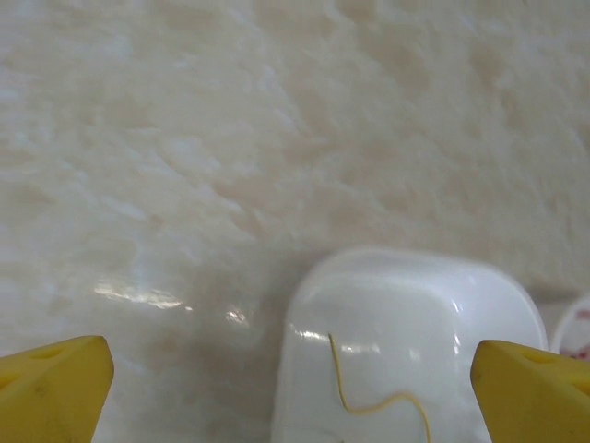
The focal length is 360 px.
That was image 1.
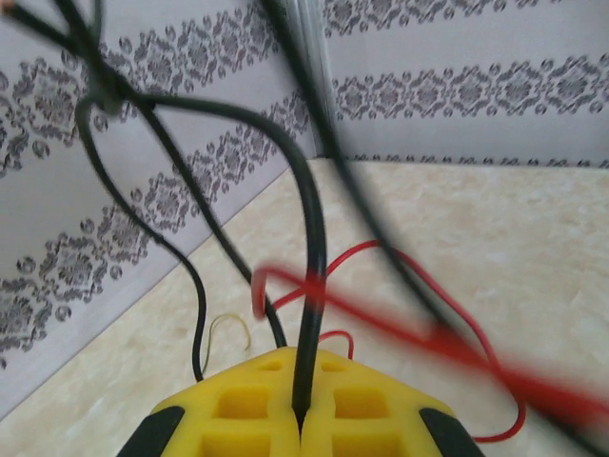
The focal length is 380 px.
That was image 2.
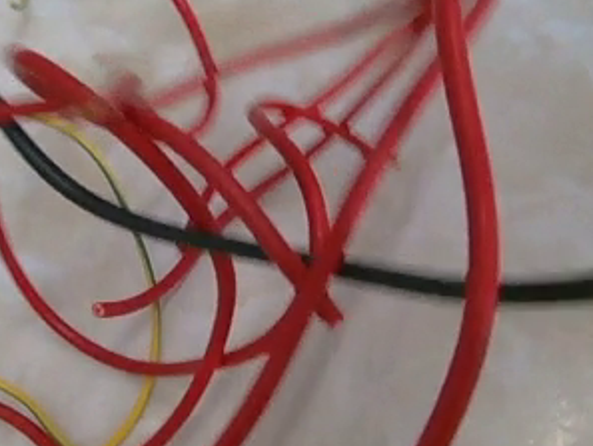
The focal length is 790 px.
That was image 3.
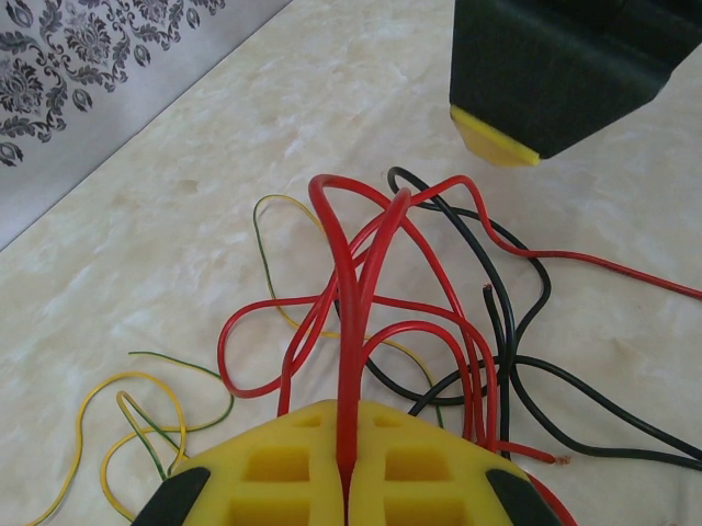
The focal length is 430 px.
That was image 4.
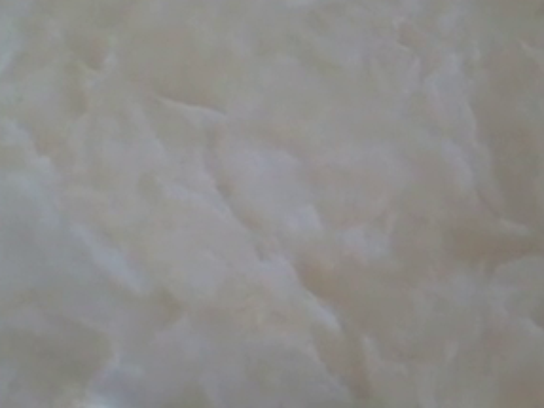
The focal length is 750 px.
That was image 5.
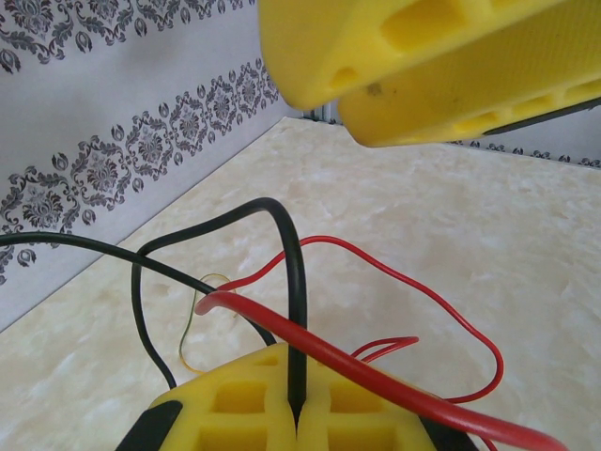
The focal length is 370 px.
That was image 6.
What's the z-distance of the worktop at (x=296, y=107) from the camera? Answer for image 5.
269 millimeters
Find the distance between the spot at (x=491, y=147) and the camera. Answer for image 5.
290 millimeters
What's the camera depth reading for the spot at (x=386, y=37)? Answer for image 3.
237 millimeters
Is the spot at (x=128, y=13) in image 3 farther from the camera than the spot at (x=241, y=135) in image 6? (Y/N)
N
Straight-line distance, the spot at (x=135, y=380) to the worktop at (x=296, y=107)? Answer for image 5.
108 millimeters
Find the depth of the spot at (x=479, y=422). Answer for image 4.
166 millimeters
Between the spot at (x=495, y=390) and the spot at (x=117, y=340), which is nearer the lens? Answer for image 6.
the spot at (x=495, y=390)
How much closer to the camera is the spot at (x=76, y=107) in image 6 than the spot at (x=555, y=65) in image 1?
54 millimeters
